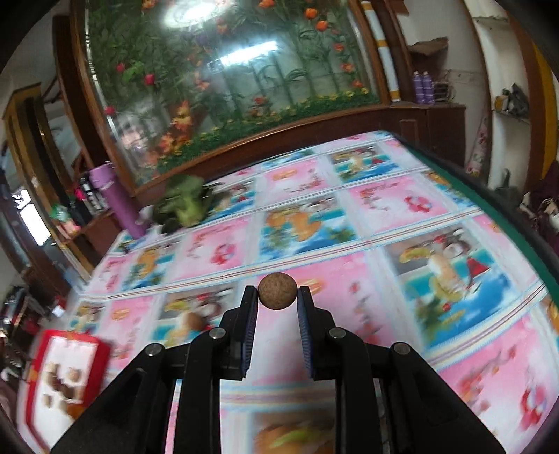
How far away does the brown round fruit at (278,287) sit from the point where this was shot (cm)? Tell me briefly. From the lens, the brown round fruit at (278,287) is about 11.4 centimeters away.
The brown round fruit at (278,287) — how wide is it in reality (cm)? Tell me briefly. The span of the brown round fruit at (278,287) from edge to edge is 2.2 centimeters.
